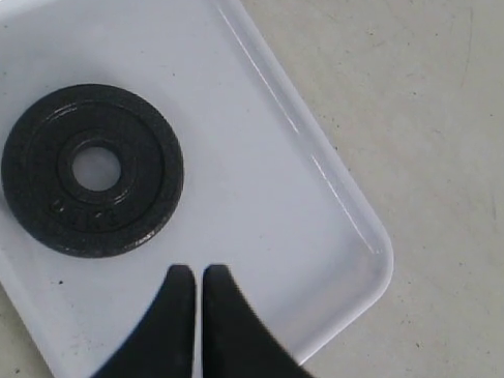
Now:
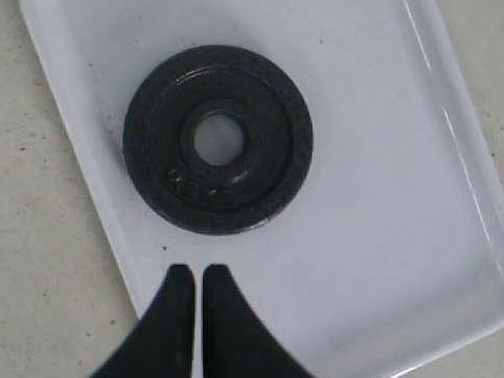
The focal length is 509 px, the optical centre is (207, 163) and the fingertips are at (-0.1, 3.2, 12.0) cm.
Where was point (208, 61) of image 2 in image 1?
[73, 98]
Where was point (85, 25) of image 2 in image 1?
out of view
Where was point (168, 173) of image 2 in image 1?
[51, 204]
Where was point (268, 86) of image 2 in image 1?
[132, 113]
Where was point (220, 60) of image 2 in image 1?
[85, 96]
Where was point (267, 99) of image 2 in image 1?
[134, 125]
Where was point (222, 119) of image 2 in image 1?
[96, 149]
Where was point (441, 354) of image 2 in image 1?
[337, 332]
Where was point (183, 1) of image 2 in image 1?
[43, 54]
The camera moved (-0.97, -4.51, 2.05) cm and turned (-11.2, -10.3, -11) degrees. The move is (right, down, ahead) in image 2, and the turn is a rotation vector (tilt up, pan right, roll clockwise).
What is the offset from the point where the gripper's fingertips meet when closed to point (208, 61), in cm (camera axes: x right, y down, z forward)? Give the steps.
In image 1: (73, 98)
Lens distortion: small
With the camera's turn undone = (73, 98) rotated by (11.2, 10.3, 11) degrees = (188, -20)
Disparity in y = -20 - 61 = -81 px
Pixels from centre = -20 - 163 = -183 px
Depth = (focal length · move down - pixels from centre · move ahead) / disparity = (509 · (-4.51) - (-183) · 2.05) / (-81) = (-2295.59 - (-375.15)) / (-81) = -1920.44 / (-81) = 23.7 cm
Right of the camera = (x - centre x) · depth / focal length = (208 - 207) · 23.7 / 509 = 0.0 cm
Down from the camera = (y - centre y) · depth / focal length = (61 - 163) · 23.7 / 509 = -4.7 cm
From the fingertips = (right, down, depth) - fingertips = (0.0, -4.7, 23.7) - (-0.1, 3.2, 12.0) = (0.1, -7.9, 11.7) cm
Is that point where the fingertips would close? no
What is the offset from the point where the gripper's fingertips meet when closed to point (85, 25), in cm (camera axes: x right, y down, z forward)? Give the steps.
In image 1: out of view, so can't triangulate
Depth ≈ 24.8 cm
Right of the camera = (x - centre x) · depth / focal length = (85 - 207) · 24.8 / 509 = -5.9 cm
Down from the camera = (y - centre y) · depth / focal length = (25 - 163) · 24.8 / 509 = -6.7 cm
From the fingertips = (right, down, depth) - fingertips = (-5.9, -6.7, 24.8) - (-0.1, 3.2, 12.0) = (-5.8, -9.9, 12.8) cm
Is that point where the fingertips would close? no
